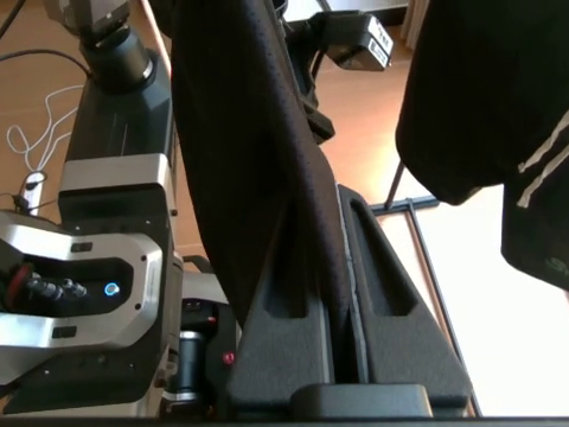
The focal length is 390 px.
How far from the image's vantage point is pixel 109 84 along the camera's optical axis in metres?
0.574

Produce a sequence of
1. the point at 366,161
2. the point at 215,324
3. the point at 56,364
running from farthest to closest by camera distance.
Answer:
the point at 366,161 → the point at 215,324 → the point at 56,364

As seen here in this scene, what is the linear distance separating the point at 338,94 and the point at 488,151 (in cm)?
122.9

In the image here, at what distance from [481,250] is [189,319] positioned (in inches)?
38.87

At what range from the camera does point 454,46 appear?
476 mm

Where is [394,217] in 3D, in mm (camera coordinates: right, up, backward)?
(403, -15, -1386)

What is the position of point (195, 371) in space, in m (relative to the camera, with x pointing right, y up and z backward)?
(-0.230, -0.409, -0.986)

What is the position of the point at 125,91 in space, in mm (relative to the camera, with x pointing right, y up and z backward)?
(-243, 186, -587)

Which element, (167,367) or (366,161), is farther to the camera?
(366,161)

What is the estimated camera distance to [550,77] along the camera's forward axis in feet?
1.343

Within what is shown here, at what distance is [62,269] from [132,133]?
21.2 centimetres

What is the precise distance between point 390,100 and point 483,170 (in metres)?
1.161

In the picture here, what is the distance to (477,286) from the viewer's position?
4.065 feet

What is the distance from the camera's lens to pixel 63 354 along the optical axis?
0.435 metres

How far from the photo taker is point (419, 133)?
680mm

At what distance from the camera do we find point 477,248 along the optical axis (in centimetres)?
129.9

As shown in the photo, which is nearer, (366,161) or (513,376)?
(513,376)

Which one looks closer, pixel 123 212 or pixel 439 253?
pixel 123 212

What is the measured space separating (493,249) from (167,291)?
46.41 inches

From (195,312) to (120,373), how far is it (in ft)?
2.123

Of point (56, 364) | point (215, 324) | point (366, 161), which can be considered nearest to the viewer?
point (56, 364)

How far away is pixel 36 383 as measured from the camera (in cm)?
42.3

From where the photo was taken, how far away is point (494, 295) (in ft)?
4.001
